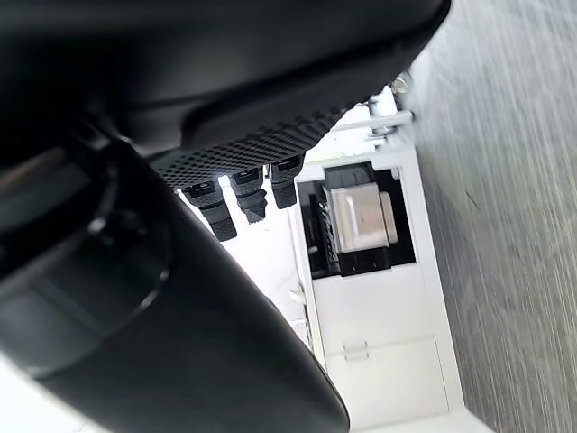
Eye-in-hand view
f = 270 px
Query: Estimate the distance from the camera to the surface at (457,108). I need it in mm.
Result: 1059 mm
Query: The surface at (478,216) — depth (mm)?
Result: 1049 mm
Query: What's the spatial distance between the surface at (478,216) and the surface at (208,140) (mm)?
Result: 1239 mm
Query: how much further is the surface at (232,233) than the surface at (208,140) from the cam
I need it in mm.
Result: 96 mm
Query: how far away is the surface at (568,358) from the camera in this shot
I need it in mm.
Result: 777 mm
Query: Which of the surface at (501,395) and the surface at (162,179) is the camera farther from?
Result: the surface at (501,395)
